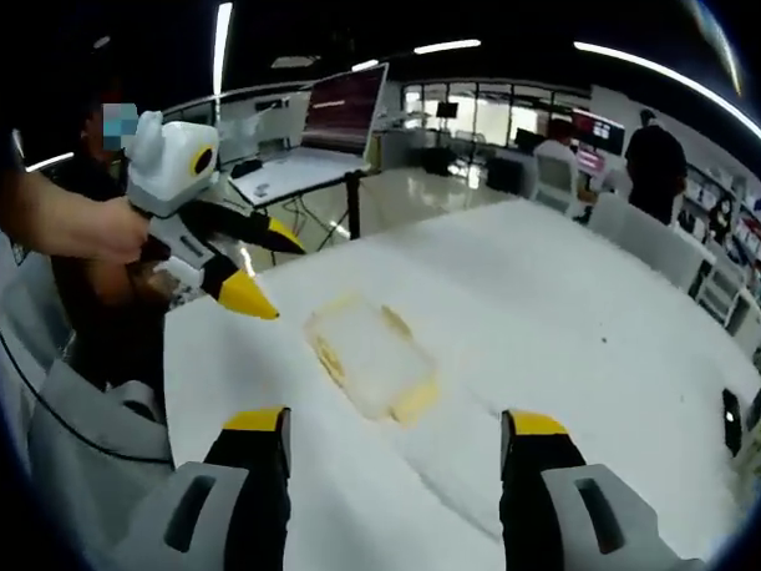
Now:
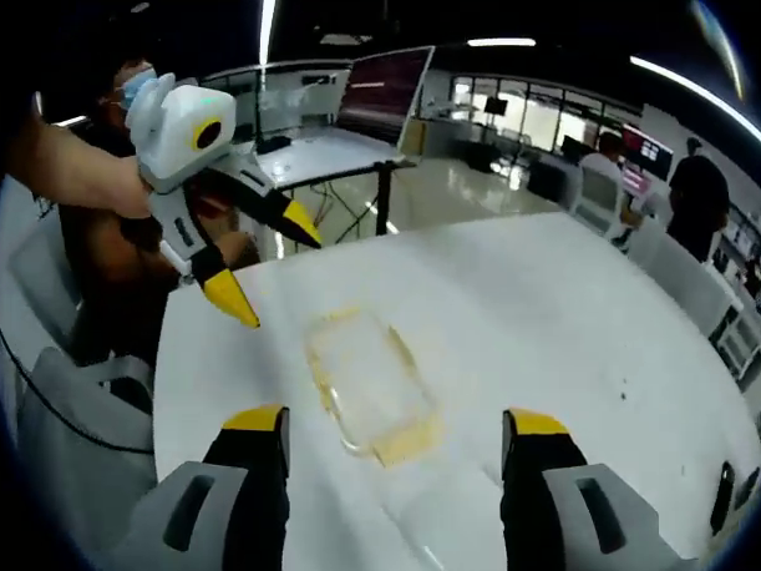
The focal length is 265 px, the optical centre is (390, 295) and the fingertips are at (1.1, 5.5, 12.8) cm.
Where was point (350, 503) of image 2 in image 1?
[370, 463]
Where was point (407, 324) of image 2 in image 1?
[399, 304]
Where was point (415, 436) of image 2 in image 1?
[422, 394]
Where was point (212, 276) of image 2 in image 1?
[227, 278]
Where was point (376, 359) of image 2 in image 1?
[376, 335]
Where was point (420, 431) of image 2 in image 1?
[426, 389]
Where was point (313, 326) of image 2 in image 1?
[312, 316]
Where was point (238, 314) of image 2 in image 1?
[254, 308]
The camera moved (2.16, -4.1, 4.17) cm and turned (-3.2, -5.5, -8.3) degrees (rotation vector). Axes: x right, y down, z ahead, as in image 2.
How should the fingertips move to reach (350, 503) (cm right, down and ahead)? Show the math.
In image 1: (370, 463)
Lens distortion: too large to triangulate
Estimated depth ≈ 17.8 cm
Right of the camera ≈ -3.5 cm
Down from the camera ≈ 18.2 cm
From the fingertips = (right, down, depth) - fingertips = (-3.5, 18.2, 17.8) - (1.1, 5.5, 12.8) = (-4.6, 12.7, 5.0) cm
Is that point where the fingertips would close? no
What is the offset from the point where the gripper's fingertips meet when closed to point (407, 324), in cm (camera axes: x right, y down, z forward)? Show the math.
In image 1: (399, 304)
Lens distortion: small
Without the rotation = (399, 304) rotated by (3.2, 5.5, 8.3) degrees = (424, 292)
Disparity in y = 292 - 324 = -32 px
Pixels from centre = 292 - 295 = -3 px
Depth = (focal length * move down - pixels from centre * move ahead) / disparity = (265 * (-4.1) - (-3) * 4.17) / (-32) = (-1086.5 - (-12.51)) / (-32) = -1073.99 / (-32) = 33.6 cm
Right of the camera = (x - centre x) * depth / focal length = (407 - 390) * 33.6 / 265 = 2.2 cm
Down from the camera = (y - centre y) * depth / focal length = (324 - 295) * 33.6 / 265 = 3.7 cm
From the fingertips = (right, down, depth) - fingertips = (2.2, 3.7, 33.6) - (1.1, 5.5, 12.8) = (1.1, -1.8, 20.8) cm
Is that point where the fingertips would close? no
